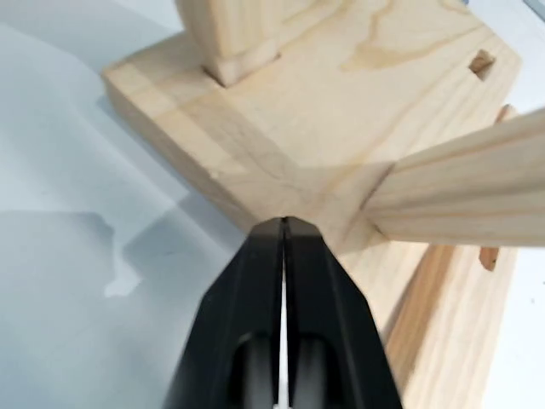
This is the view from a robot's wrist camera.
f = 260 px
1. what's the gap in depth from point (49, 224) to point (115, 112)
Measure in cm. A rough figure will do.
2 cm
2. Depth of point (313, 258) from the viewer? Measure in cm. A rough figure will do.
7 cm
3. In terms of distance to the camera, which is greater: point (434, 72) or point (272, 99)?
Point (434, 72)
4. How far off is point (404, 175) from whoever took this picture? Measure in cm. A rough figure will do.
12 cm
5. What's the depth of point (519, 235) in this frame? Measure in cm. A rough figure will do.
8 cm
